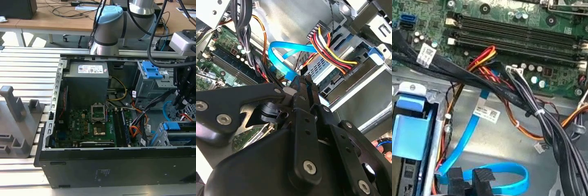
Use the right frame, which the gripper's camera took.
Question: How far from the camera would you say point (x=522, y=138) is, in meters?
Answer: 0.350 meters.

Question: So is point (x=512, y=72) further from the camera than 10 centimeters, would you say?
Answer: Yes.

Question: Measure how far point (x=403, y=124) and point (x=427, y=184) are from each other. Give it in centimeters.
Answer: 4.6 centimeters.

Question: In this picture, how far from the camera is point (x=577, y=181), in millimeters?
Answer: 239 millimeters.

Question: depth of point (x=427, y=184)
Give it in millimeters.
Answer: 195 millimeters.

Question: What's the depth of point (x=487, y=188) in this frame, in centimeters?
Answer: 14.0 centimeters.

